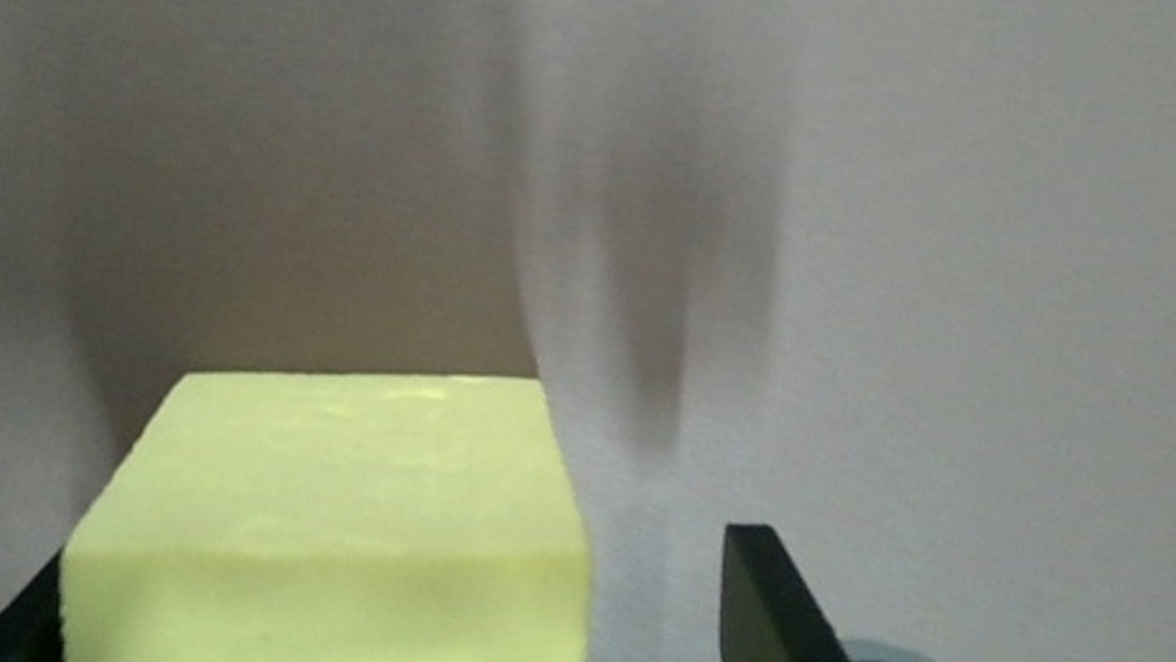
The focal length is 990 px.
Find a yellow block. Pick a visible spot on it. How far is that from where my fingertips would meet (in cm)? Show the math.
Where the fingertips would meet: at (434, 574), depth ~ 16.4 cm
Yellow block: at (327, 574), depth ~ 10.8 cm
Ahead = object depth - fingertip depth = 10.8 - 16.4 = -5.6 cm
Right of the fingertips ~ -0.8 cm
Down from the fingertips ~ -2.1 cm
Straight-line distance = sqrt(ahead**2 + right**2 + down**2) = sqrt((-5.6)**2 + (-0.8)**2 + (-2.1)**2) = 6.0 cm
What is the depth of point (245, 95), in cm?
15.9
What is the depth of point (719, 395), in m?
0.173
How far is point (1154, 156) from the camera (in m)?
0.172
